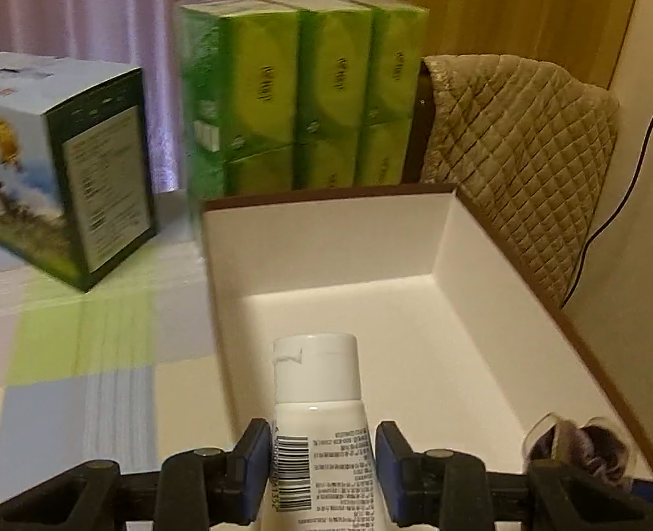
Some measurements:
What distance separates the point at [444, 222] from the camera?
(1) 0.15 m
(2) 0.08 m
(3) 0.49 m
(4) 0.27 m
3
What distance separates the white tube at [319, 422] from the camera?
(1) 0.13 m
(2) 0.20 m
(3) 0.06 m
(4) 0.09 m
1
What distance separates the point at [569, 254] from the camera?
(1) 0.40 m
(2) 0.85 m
2
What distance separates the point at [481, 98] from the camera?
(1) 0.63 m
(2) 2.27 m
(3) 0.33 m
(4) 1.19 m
1
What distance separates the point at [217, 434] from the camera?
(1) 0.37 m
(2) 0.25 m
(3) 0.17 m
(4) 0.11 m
1
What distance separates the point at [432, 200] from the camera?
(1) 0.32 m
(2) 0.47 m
2
